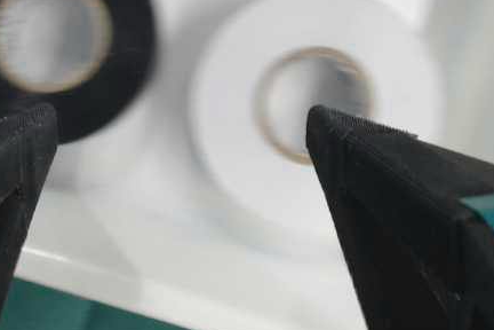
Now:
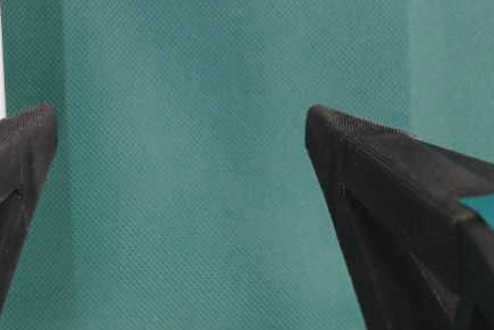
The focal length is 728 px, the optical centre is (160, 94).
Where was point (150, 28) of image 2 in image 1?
out of view
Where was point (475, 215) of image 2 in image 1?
on the gripper
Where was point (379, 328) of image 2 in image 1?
on the gripper
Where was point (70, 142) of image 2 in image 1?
out of view
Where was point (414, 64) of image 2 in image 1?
out of view
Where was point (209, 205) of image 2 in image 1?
out of view
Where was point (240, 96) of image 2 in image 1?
out of view
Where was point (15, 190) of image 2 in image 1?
on the gripper
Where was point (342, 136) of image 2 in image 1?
on the gripper
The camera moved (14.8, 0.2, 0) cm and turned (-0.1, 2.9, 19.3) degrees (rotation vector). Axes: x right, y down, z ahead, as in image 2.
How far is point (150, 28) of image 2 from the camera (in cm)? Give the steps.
Match in image 1: out of view, so can't triangulate
Depth ≈ 24.4 cm
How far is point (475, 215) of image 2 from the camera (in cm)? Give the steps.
Match in image 1: it moves with the camera, so can't triangulate
Depth ≈ 9.3 cm
